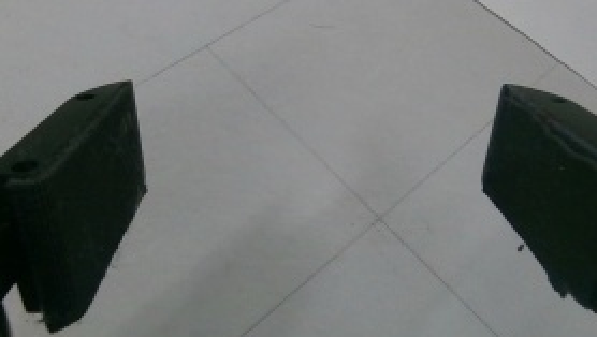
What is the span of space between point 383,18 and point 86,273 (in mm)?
151

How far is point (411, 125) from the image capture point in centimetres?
16.2

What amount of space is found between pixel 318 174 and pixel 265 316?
0.047 metres

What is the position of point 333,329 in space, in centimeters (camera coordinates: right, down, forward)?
(0.9, 4.3, 12.7)

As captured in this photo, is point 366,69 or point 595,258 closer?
point 595,258

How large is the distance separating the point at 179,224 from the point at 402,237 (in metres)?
0.067

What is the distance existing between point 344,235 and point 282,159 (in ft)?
0.105

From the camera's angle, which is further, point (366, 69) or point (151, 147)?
point (366, 69)

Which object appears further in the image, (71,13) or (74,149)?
(71,13)

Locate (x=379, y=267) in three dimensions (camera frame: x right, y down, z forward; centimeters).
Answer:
(2.3, 2.9, 13.7)

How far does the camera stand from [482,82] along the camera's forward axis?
174 millimetres

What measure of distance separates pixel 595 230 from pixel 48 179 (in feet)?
0.278

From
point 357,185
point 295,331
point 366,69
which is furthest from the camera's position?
point 366,69

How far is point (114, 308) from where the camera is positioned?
0.127m

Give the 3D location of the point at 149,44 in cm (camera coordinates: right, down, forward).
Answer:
(-5.7, -4.8, 17.5)

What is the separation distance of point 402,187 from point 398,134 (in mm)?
21

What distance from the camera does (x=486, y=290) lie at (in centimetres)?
13.5

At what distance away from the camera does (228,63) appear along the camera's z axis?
17.2 cm

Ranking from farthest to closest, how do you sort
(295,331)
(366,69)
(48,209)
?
(366,69) → (295,331) → (48,209)

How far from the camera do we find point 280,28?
0.182m

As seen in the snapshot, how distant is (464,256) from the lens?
0.458ft

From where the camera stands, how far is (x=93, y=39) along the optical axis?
174mm

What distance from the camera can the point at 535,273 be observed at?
138 millimetres
